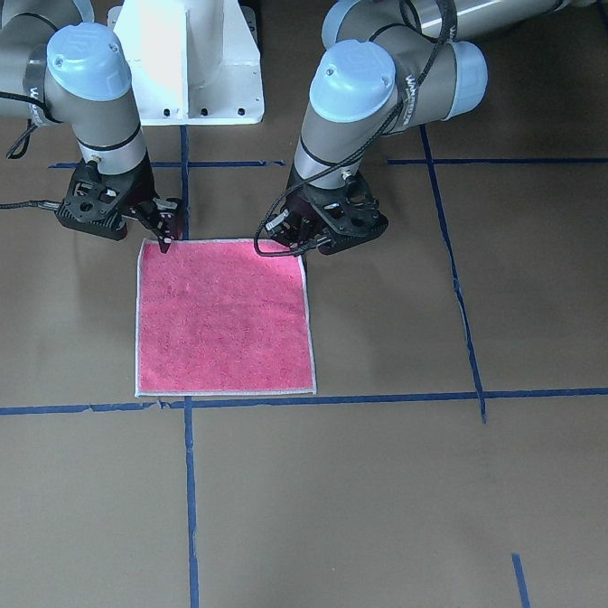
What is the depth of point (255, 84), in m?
1.06
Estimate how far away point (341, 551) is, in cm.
76.4
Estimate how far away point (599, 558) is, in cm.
77.8
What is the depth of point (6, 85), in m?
0.64
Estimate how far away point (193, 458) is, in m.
0.81
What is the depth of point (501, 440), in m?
0.84
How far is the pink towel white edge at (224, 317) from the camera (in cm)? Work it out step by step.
Endpoints: (137, 317), (310, 317)
Physical size ≈ 24.6 cm
Size in pixels = 310 - 137 = 173 px
Focal length ≈ 620 px
Distance from the camera = focal length × physical size / size in pixels = 620 × 24.6 / 173 = 88.2 cm
